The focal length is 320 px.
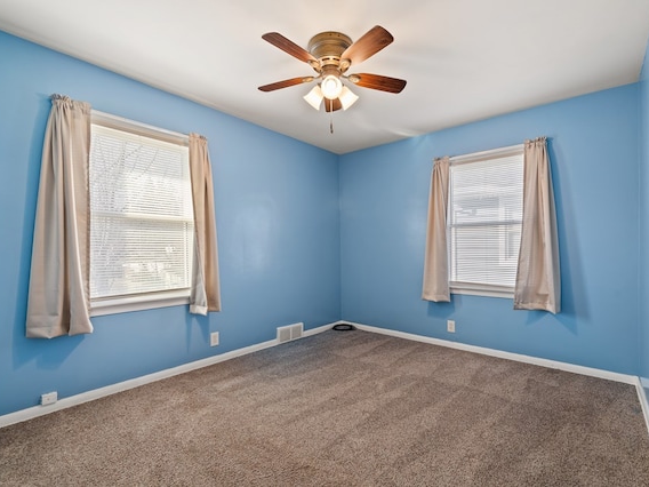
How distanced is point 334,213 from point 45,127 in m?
3.35

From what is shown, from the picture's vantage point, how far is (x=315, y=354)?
3.62 metres

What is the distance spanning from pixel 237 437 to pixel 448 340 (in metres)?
2.71

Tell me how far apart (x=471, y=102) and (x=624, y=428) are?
9.62ft

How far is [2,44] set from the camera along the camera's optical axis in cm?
225

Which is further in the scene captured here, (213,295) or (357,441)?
(213,295)

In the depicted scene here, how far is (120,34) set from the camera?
2.26 m

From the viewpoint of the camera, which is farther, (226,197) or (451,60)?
(226,197)

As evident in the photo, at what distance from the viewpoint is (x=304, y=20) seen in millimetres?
2062

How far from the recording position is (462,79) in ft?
9.00

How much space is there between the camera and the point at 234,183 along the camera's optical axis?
362 centimetres

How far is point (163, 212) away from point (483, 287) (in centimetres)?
347

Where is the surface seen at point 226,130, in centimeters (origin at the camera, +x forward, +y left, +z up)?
(354, 107, 124)

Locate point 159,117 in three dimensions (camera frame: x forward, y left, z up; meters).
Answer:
(3.01, 1.53, 1.18)

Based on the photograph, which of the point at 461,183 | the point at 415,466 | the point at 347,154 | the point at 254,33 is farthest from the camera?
the point at 347,154

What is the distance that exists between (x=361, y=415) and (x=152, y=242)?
7.68ft

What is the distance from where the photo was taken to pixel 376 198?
4536 mm

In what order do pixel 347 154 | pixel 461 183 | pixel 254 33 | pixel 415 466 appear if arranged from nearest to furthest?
pixel 415 466
pixel 254 33
pixel 461 183
pixel 347 154

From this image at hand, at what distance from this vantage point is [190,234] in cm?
322

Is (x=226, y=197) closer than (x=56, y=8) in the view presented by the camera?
No

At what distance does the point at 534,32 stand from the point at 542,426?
8.82 ft

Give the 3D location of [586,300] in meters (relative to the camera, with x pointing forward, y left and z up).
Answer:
(2.92, -2.48, -0.54)

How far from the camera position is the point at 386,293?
443 centimetres
